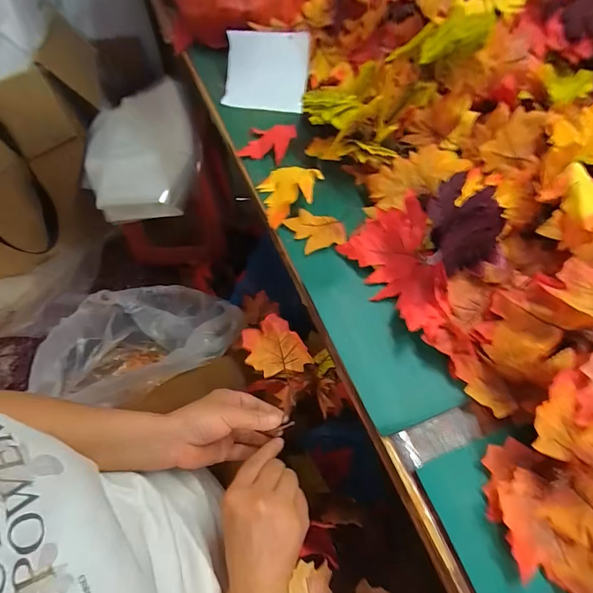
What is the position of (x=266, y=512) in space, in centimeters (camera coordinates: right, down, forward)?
(-2.6, 18.7, 30.6)

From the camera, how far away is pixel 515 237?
0.427 meters

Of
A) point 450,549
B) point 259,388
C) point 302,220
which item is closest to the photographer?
point 450,549

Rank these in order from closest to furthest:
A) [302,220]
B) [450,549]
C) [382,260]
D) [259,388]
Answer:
[450,549] → [382,260] → [302,220] → [259,388]

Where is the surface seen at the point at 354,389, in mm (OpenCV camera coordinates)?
(62, 100, 379)

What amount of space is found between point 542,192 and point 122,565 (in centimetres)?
50.3

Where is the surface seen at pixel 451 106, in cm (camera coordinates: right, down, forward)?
(22.3, -27.3, 50.8)

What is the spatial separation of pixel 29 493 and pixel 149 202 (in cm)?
73.8

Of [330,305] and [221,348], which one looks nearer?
[330,305]

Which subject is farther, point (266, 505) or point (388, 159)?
point (388, 159)

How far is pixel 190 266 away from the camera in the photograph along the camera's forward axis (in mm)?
1218

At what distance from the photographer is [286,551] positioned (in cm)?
30.3

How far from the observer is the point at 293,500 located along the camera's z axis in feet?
1.056

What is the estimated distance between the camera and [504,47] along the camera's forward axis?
0.485 meters

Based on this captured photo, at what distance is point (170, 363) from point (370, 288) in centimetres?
36.7

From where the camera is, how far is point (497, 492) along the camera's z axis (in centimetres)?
29.5

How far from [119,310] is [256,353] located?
46.0 centimetres

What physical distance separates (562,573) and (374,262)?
0.313 meters

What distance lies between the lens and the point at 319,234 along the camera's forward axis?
0.451 metres

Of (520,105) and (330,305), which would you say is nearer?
(330,305)

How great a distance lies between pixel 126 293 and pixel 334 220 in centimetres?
55.3

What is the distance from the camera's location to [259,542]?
1.002ft

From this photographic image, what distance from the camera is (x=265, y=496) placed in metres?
0.318
